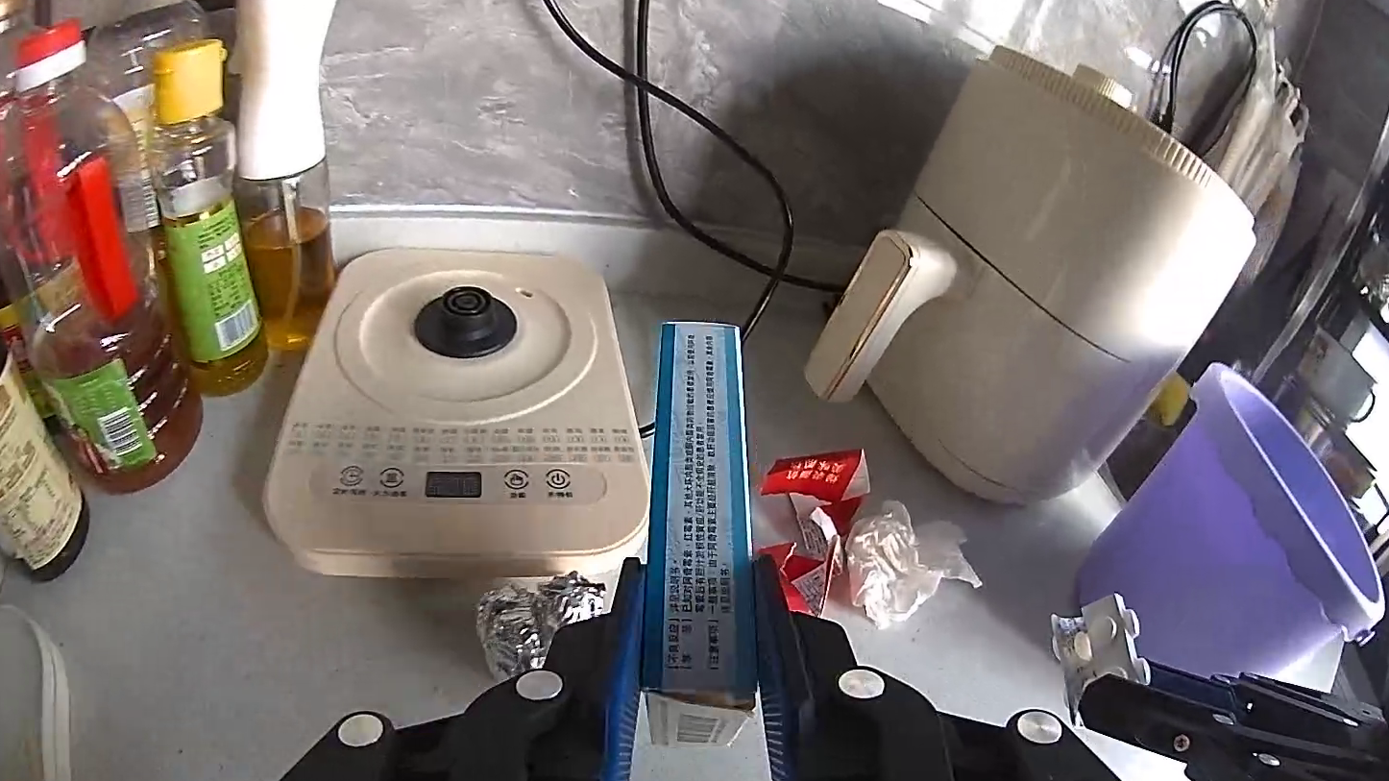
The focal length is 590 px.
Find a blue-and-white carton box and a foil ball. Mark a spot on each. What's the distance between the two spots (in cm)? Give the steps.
Blue-and-white carton box: pixel (701, 483), depth ~ 13.0 cm
Foil ball: pixel (533, 619), depth ~ 19.4 cm
Gap in the image plane ~ 7.9 cm
Depth gap = 19.4 - 13.0 = 6.4 cm
Straight-line distance = sqrt(gap in the image plane**2 + depth gap**2) = sqrt(7.9**2 + 6.4**2) = 10.2 cm
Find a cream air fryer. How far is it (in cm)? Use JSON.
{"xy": [1061, 310], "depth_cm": 26.2}
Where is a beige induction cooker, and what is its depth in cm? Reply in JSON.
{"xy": [456, 435], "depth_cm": 24.7}
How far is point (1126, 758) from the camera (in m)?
0.231
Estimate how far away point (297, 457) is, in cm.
21.1
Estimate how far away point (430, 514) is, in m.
0.215
